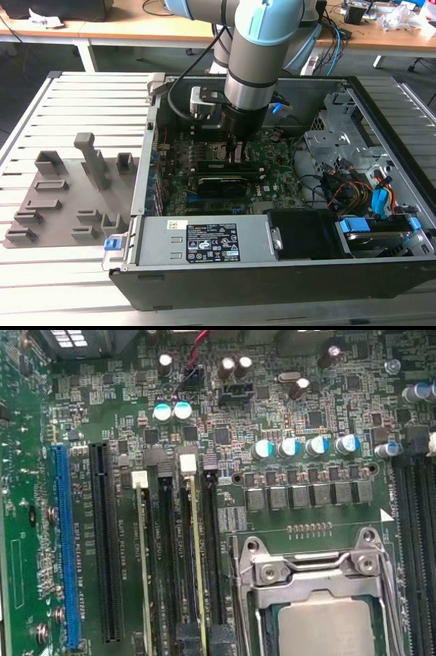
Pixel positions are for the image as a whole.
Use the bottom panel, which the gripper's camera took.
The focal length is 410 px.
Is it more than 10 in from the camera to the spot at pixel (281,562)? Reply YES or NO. NO
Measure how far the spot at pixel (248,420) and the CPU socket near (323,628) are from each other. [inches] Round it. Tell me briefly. About 4 in.
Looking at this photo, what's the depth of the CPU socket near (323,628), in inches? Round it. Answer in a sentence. I'd say 7 in.
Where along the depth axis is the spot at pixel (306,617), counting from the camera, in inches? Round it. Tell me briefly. 7 in or so.
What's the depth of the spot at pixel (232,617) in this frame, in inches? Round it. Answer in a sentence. It's 8 in away.
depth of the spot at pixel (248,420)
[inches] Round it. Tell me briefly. Close to 8 in.
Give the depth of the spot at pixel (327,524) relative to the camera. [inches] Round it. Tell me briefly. Close to 8 in.
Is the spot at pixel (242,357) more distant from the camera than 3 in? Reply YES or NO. YES
